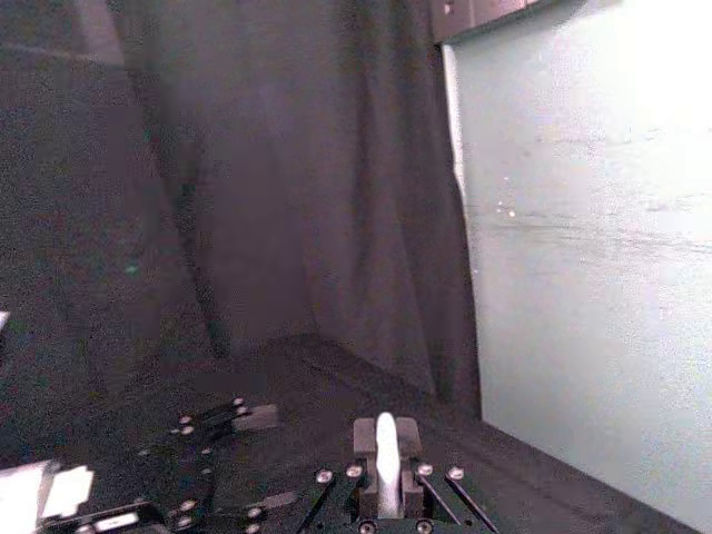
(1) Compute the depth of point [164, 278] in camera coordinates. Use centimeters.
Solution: about 70 cm
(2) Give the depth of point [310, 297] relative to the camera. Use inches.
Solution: about 33 in
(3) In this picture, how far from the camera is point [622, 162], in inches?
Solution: about 23 in
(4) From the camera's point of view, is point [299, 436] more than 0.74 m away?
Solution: no
